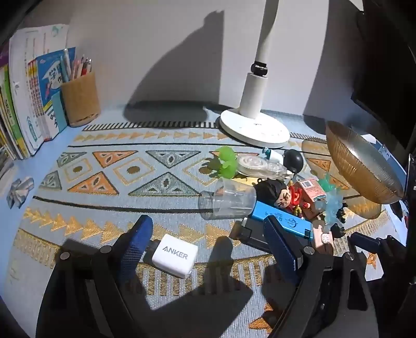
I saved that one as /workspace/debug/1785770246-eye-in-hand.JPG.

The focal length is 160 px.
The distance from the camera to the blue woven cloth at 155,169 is 20.7 cm.
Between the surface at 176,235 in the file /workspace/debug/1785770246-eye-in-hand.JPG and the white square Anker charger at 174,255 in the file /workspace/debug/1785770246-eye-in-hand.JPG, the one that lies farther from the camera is the surface at 176,235 in the file /workspace/debug/1785770246-eye-in-hand.JPG.
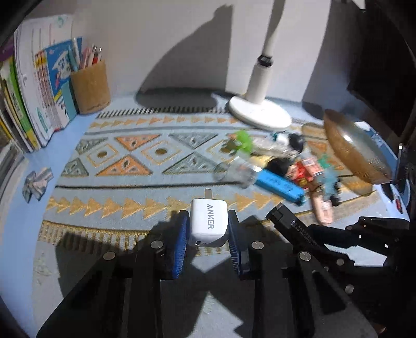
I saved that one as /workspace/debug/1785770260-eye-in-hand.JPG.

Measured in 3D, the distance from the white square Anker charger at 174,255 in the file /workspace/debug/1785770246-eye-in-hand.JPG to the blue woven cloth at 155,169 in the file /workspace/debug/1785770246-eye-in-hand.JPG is 13.0 cm.
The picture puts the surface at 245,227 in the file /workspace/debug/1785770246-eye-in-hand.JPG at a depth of 14.5 cm.
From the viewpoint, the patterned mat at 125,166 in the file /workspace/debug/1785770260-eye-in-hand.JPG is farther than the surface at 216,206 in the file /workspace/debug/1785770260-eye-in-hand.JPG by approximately 9.4 cm.
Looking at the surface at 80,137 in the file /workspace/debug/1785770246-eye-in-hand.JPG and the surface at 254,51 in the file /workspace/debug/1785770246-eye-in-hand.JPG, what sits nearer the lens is the surface at 80,137 in the file /workspace/debug/1785770246-eye-in-hand.JPG.
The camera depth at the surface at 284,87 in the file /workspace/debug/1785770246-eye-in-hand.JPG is 35.0 cm.
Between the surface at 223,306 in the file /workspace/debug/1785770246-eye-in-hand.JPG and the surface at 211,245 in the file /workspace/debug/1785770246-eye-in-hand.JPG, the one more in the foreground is the surface at 223,306 in the file /workspace/debug/1785770246-eye-in-hand.JPG.
